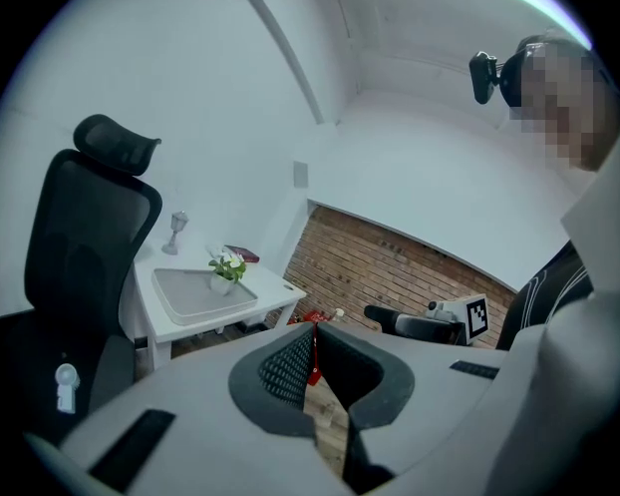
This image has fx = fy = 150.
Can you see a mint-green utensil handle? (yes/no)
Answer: no
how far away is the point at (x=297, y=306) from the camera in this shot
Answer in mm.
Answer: ~1316 millimetres
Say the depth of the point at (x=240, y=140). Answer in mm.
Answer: ~715 millimetres
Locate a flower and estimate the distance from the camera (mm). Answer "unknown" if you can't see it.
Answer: (x=226, y=266), 420 millimetres
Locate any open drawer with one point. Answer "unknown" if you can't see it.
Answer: unknown
